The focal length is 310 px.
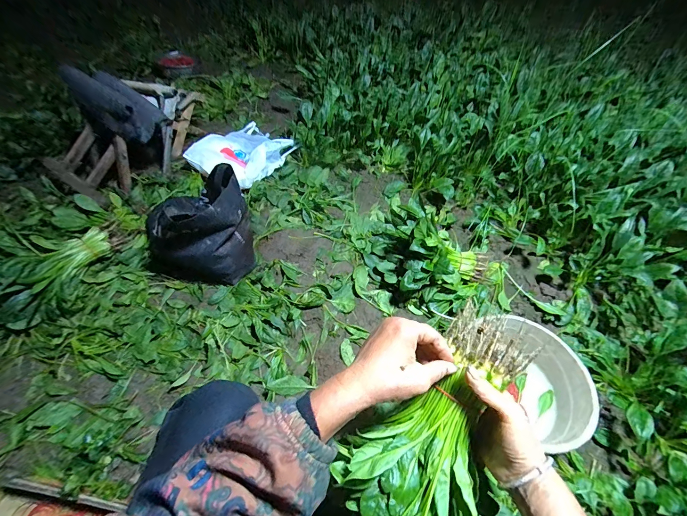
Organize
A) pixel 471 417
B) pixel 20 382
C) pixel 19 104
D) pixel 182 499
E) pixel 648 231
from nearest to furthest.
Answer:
pixel 182 499, pixel 471 417, pixel 20 382, pixel 648 231, pixel 19 104

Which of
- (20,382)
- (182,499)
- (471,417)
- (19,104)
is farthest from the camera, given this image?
(19,104)

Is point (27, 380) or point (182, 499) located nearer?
point (182, 499)

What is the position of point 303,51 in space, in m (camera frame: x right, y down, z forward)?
(-0.212, -1.097, 1.676)

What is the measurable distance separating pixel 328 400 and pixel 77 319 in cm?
81.7

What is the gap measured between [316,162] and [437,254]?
0.624 metres

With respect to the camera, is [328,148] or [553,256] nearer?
[553,256]

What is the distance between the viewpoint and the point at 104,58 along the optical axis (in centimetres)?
163.5

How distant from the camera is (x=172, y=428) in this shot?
36.1cm

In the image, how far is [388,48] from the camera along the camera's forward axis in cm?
153.7

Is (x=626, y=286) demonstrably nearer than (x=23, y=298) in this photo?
No

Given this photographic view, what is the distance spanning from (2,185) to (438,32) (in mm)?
2066

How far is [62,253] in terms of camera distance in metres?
0.794

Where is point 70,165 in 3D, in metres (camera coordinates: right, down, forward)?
(-0.906, -0.308, 1.046)

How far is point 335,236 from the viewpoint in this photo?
1025mm

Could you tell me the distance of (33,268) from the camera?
738 mm

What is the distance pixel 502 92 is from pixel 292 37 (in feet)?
3.612

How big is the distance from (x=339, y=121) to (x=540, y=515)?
1.103m

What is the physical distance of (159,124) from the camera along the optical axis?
97.8cm

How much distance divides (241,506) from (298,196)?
932 mm

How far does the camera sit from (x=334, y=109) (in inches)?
44.55

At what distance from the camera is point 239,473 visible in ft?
0.876

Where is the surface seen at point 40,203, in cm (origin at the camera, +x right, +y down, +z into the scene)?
(-93.8, -16.9, 97.5)
